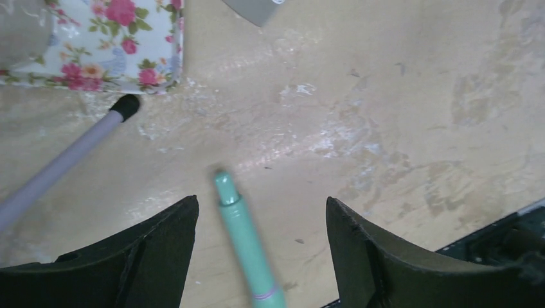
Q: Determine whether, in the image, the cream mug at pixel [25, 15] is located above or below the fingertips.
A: above
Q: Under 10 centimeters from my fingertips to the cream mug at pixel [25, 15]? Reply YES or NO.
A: NO
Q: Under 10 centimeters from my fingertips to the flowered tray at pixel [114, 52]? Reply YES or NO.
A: NO
